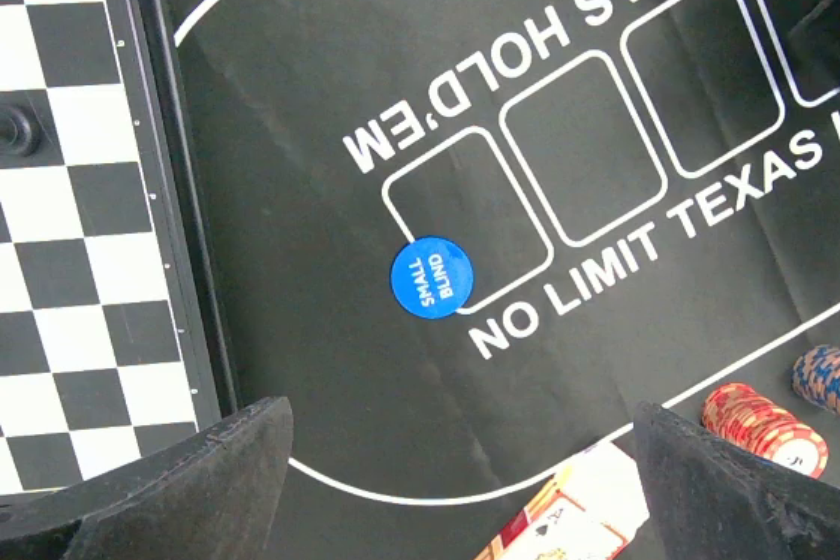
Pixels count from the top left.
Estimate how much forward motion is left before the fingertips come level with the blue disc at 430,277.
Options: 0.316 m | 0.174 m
0.174 m

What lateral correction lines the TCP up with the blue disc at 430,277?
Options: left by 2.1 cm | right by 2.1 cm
left by 2.1 cm

